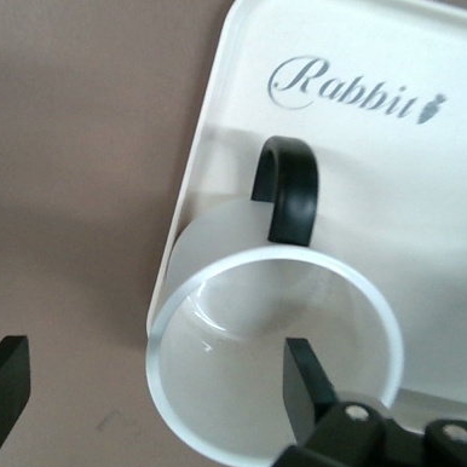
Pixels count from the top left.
Operator: To get farther from the cup, which way should the gripper slide sideways in the camera's view, right or left?
1. right
2. left
Robot: 2
Operator: In a depth image where larger numbers mean farther from the camera, which would have the smaller value, the black handle or the cup?
1. the black handle
2. the cup
Robot: 1
Operator: Rebuilding this photo as paper cutout layers, should the cup be placed in front of the black handle?
1. yes
2. no
Robot: 2
